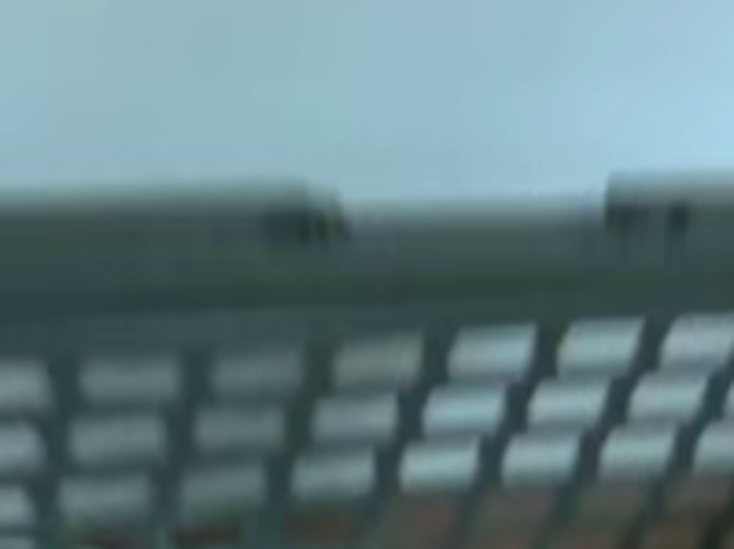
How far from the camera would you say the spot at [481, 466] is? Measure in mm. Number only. 384
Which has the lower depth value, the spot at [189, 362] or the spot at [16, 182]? spot at [189, 362]
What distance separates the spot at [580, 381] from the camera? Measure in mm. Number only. 376
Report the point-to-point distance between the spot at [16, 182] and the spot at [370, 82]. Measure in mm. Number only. 130
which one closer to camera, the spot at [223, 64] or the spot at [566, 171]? spot at [223, 64]
